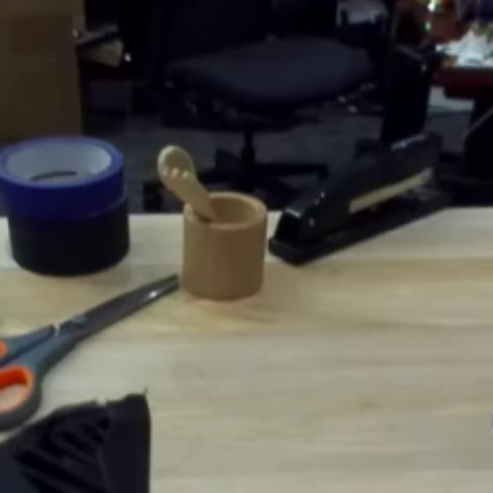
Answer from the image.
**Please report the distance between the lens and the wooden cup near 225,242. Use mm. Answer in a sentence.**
From the viewpoint of this photo, the wooden cup near 225,242 is 522mm away.

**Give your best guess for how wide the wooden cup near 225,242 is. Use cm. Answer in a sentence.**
The estimated width of the wooden cup near 225,242 is 5.6cm.

